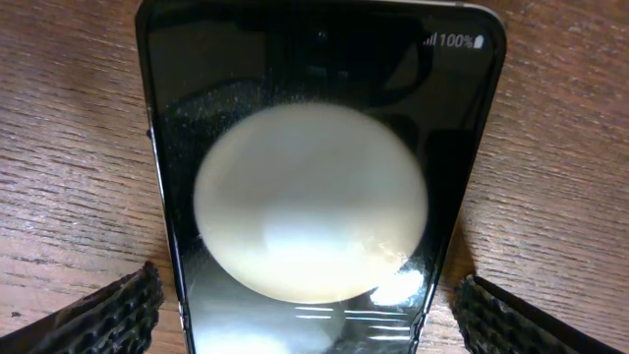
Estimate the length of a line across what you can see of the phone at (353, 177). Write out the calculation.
True size ≈ 7.6 cm
Edge pixels: (159, 177), (467, 177)
Apparent size = 467 − 159 = 308 px
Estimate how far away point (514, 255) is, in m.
0.091
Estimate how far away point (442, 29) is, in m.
0.063
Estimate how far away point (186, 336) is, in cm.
10.2
